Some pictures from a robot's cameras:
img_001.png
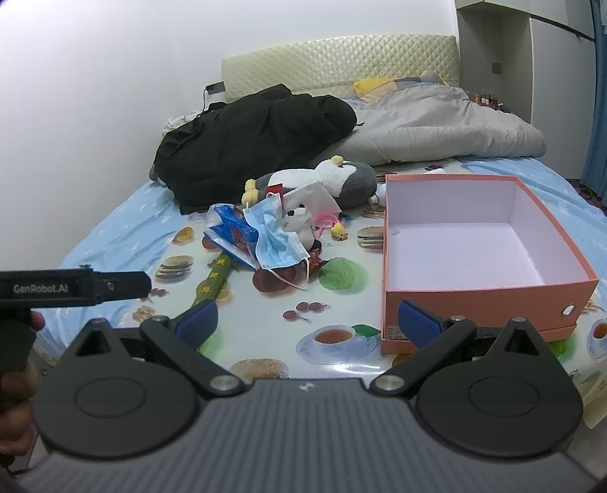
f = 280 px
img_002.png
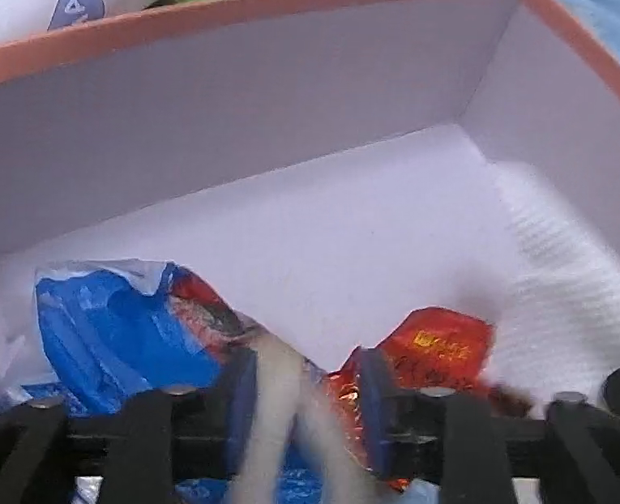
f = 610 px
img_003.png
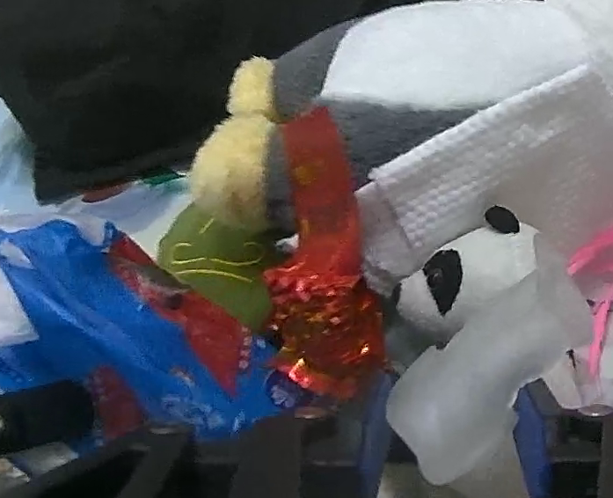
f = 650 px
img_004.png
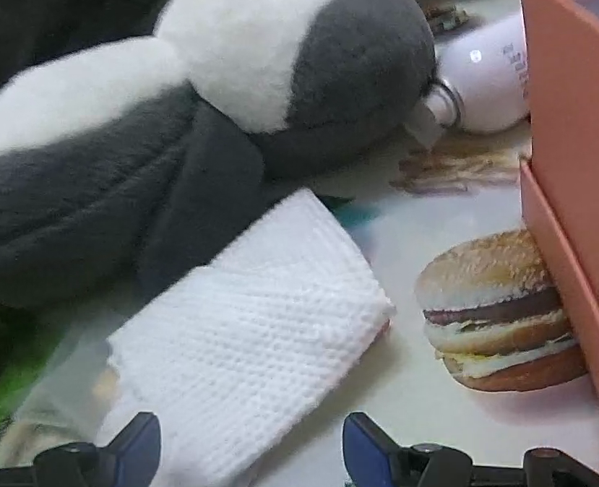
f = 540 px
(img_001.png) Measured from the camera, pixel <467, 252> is 49cm away.
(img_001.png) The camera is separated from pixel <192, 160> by 78cm.
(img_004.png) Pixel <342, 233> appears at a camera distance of 22cm.
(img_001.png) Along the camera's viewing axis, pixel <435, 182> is 54cm out.
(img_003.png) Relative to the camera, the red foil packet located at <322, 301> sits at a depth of 22cm.
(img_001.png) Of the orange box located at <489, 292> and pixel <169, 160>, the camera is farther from pixel <169, 160>.
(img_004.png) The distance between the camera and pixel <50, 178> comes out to 21cm.
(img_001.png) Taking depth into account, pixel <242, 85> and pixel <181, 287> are 191cm apart.
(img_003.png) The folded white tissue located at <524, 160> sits 23cm from the camera.
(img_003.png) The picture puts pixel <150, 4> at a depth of 45cm.
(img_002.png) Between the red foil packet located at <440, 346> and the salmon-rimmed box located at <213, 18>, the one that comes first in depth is the salmon-rimmed box.
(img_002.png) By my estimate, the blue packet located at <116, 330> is 20cm from the camera.
